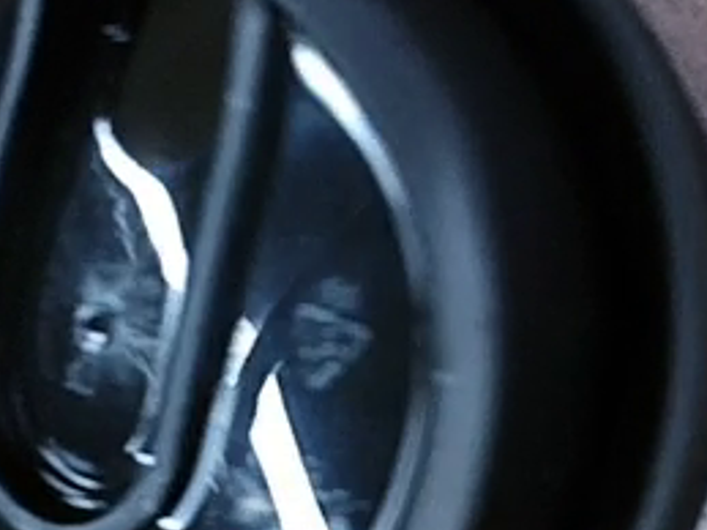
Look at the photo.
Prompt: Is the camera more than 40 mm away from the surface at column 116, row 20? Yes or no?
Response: yes

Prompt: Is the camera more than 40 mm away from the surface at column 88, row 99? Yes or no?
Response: yes

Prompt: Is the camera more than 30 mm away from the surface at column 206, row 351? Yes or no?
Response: yes

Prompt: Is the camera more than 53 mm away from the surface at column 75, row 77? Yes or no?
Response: yes

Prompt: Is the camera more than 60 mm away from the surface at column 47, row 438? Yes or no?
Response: yes

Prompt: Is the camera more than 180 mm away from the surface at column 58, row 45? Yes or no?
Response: no

